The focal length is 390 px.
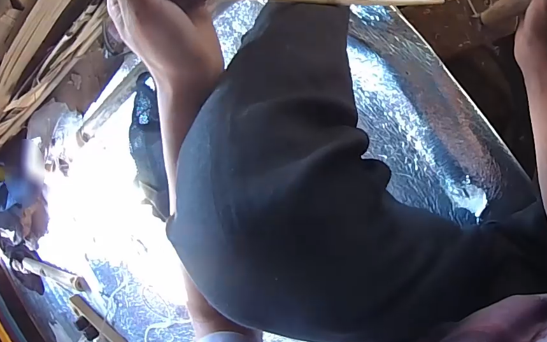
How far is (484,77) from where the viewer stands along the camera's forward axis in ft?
2.210

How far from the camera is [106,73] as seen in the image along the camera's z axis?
0.845 m

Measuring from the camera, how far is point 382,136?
548 millimetres

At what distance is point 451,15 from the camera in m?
0.585

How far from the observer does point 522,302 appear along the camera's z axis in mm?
304

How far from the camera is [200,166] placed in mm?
197

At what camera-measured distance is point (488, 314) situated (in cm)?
30.1

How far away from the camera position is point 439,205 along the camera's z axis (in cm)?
53.7

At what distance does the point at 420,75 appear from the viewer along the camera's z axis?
50.1 cm

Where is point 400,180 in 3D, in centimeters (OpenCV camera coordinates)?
(18.4, 1.5, 55.3)
